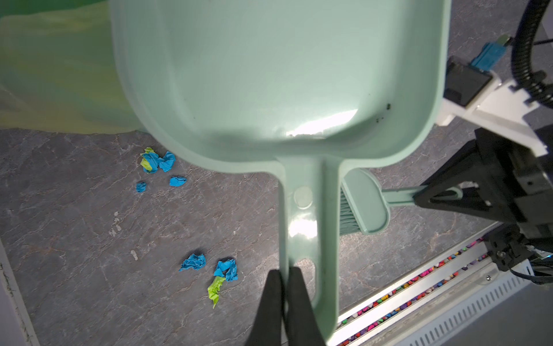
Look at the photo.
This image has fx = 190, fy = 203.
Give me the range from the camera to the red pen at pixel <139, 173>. not in the image
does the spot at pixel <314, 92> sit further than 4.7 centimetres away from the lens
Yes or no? yes
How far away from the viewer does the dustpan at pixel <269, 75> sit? 9.9 centimetres
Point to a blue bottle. not found
